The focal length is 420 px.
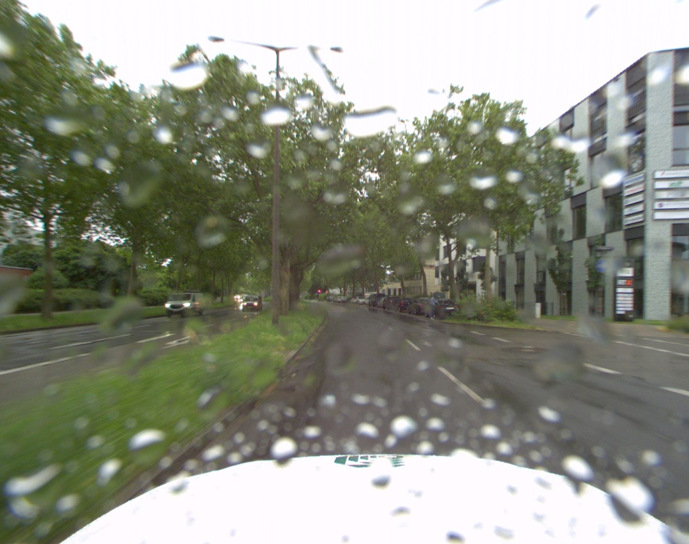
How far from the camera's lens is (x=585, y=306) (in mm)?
33304

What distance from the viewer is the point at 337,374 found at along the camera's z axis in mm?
8240

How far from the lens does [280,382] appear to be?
814 centimetres

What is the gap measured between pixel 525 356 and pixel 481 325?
10847mm

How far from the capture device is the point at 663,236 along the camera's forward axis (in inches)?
1061

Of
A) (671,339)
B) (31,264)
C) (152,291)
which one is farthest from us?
(152,291)

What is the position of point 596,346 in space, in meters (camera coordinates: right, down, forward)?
(7.67, 2.24, 12.36)

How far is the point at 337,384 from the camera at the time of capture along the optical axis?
24.6 ft

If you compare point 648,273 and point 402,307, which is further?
point 402,307

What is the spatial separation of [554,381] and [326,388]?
13.2 feet

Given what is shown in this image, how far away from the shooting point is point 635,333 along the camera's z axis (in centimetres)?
1683

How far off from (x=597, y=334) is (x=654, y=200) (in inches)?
665

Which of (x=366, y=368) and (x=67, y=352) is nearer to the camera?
(x=366, y=368)

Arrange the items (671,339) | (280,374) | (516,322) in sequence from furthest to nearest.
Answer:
(516,322) → (671,339) → (280,374)

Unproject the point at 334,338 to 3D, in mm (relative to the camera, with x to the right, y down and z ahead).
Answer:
(-338, 2386, 15045)

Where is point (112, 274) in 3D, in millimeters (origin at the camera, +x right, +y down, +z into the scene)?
(-25453, 352, 47651)

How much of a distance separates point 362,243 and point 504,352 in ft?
143

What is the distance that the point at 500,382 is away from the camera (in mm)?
7208

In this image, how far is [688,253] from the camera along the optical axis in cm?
2698

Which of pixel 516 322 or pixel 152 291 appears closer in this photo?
pixel 516 322

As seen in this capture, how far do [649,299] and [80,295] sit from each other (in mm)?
46995

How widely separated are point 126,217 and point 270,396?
90.4 ft

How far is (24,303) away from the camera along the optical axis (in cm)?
3249
